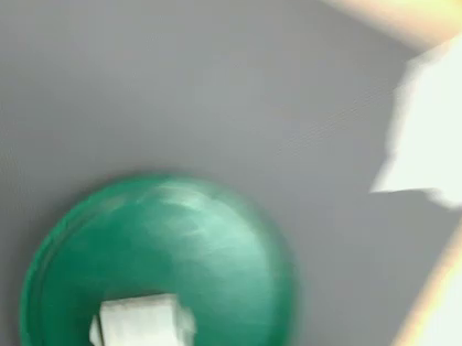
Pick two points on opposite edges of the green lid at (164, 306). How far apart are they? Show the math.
Physical size ≈ 9.4 cm
Edges: (22, 296), (293, 316)
Apparent size = sqrt((293 - 22)^2 + (316 - 296)^2) = 272 px
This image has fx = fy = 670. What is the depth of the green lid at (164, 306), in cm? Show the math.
Distance from the camera = focal length * physical size / apparent size = 670 * 9.4 / 272 = 23.2 cm
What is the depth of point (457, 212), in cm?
23.9
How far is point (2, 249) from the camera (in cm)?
22.8
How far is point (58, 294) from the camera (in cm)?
22.9
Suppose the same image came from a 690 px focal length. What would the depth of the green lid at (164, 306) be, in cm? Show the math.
Distance from the camera = focal length * physical size / apparent size = 690 * 9.4 / 272 = 23.8 cm
